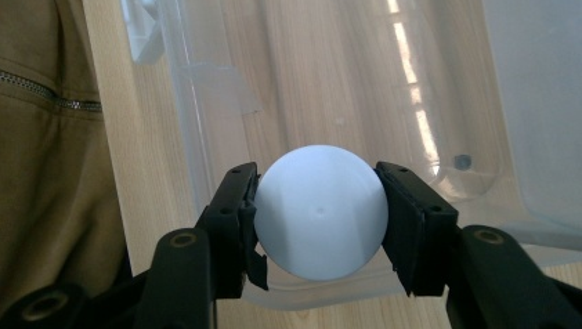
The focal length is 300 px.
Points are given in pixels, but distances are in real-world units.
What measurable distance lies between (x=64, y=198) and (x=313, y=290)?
0.210 metres

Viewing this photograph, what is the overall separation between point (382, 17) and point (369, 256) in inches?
7.35

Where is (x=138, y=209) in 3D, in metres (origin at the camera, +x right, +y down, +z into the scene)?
(-0.112, 0.033, 0.220)

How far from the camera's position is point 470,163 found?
0.691 feet

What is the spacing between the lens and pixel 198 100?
21.7cm

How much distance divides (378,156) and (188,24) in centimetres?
16.7

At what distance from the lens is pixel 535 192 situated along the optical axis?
210 mm

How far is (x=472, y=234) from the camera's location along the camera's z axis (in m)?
0.067

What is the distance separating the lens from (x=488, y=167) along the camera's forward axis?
8.28 inches

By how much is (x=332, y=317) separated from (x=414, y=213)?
0.561 feet

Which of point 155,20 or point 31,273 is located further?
point 31,273

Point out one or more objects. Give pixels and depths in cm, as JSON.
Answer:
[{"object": "white ball", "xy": [320, 212], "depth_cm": 8.8}]

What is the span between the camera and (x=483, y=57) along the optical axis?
210 mm

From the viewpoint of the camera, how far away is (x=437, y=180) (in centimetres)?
21.1

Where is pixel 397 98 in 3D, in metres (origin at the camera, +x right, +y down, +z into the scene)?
(0.075, -0.047, 0.212)

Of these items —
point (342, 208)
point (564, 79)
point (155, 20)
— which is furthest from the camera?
point (564, 79)

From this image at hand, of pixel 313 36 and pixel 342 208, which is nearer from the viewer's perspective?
pixel 342 208

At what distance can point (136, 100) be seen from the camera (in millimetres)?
220
